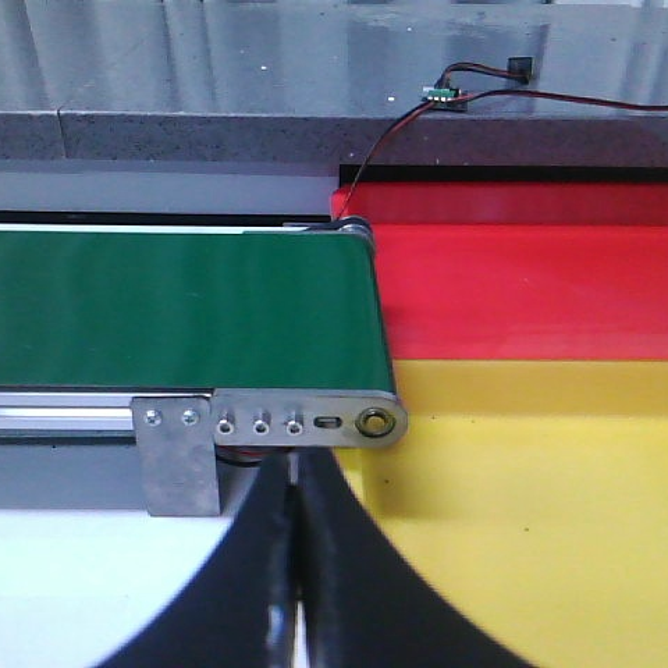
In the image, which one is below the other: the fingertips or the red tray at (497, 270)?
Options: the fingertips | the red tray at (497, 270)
the fingertips
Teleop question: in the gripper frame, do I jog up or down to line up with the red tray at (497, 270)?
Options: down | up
down
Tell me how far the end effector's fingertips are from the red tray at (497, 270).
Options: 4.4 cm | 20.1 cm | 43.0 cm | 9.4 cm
43.0 cm
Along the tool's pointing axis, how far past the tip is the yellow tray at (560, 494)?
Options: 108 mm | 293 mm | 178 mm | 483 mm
178 mm
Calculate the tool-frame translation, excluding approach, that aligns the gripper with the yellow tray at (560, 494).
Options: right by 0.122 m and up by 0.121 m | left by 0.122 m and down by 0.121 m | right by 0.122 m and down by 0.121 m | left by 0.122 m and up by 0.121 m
right by 0.122 m and down by 0.121 m
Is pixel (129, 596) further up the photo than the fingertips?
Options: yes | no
no
